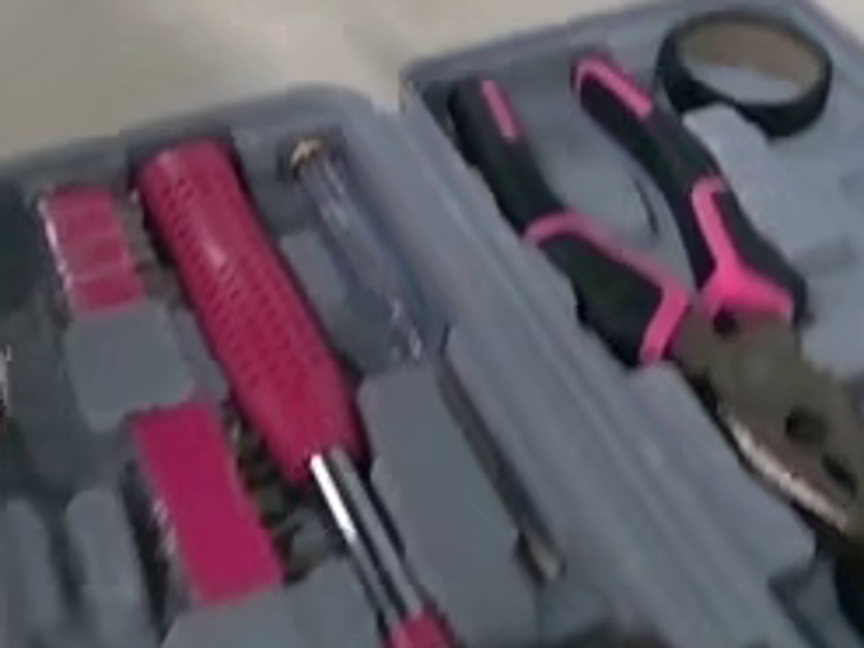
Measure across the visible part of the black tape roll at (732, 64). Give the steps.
Real size ≈ 4.2 cm
Opposite edges: (664, 46), (826, 90)
Apparent size = √((826 − 664)² + (90 − 46)²) = 168 px
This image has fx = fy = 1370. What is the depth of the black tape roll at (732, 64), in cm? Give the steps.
Distance = focal length × real size ÷ apparent size = 1370 × 4.2 ÷ 168 = 34.2 cm
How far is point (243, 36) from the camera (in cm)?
39.6
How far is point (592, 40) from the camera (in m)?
0.358
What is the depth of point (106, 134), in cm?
33.3
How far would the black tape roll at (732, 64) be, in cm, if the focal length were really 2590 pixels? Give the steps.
Distance = focal length × real size ÷ apparent size = 2590 × 4.2 ÷ 168 = 64.8 cm
